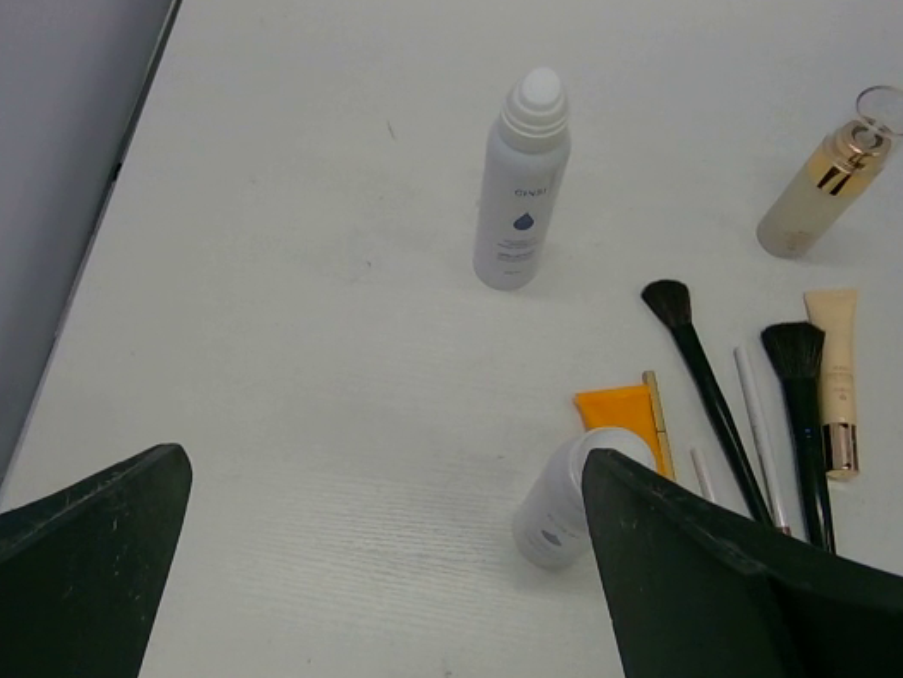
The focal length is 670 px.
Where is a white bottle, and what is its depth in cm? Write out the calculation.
Position in the image: (529, 136)
Endpoints: (485, 174), (558, 183)
Size in the image = √((558 - 485)² + (183 - 174)²) = 74 px
True size ≈ 3.8 cm
Distance = focal length × true size / size in the image = 670 × 3.8 / 74 = 34.4 cm
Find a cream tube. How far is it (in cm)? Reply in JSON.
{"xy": [831, 308], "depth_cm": 42.1}
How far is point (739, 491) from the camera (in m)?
0.39
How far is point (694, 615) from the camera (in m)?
0.10
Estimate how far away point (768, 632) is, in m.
0.08
